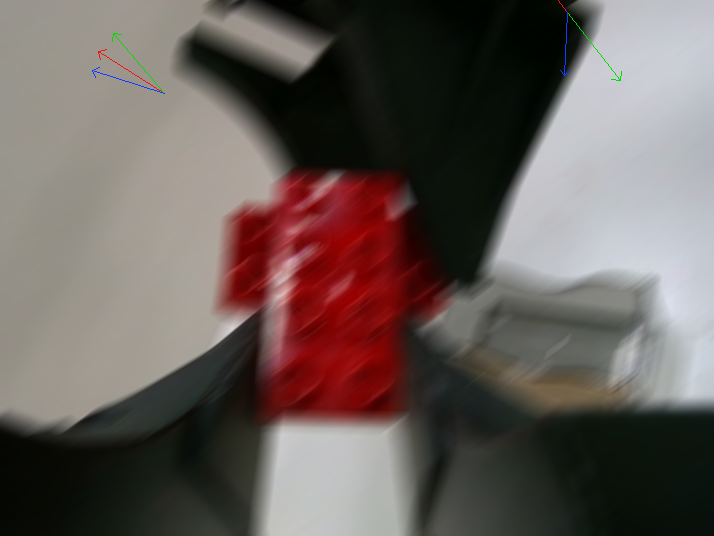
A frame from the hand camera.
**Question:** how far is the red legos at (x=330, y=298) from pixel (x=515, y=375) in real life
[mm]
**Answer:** A straight line from pixel (x=515, y=375) to the red legos at (x=330, y=298) would be 321 mm long.

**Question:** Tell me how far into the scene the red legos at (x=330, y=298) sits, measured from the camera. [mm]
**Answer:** Along the camera's viewing axis, the red legos at (x=330, y=298) is 126 mm out.

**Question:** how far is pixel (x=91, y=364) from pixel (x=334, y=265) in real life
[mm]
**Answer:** Between pixel (x=334, y=265) and pixel (x=91, y=364), the distance is 573 mm.

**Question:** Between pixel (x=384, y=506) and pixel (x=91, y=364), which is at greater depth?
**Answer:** Between pixel (x=91, y=364) and pixel (x=384, y=506), the one that lies farther from the camera is pixel (x=91, y=364).

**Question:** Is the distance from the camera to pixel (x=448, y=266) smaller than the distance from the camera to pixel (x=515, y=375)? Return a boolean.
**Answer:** True

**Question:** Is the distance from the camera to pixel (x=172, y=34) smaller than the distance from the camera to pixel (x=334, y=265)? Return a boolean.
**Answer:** False

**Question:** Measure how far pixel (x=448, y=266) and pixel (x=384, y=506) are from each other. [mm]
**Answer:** From pixel (x=448, y=266) to pixel (x=384, y=506) it is 389 mm.

